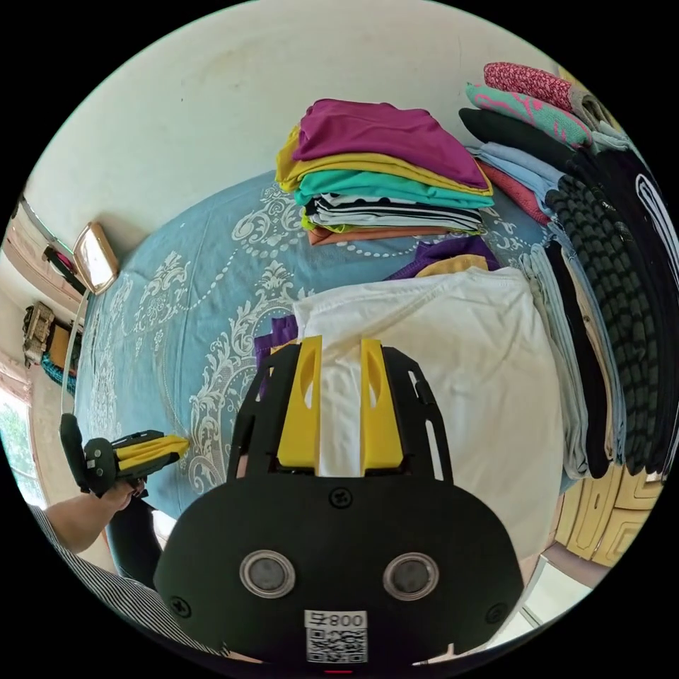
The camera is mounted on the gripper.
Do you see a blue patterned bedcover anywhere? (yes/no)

yes

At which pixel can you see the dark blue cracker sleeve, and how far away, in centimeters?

I'd need a view that shows the dark blue cracker sleeve, and this one doesn't.

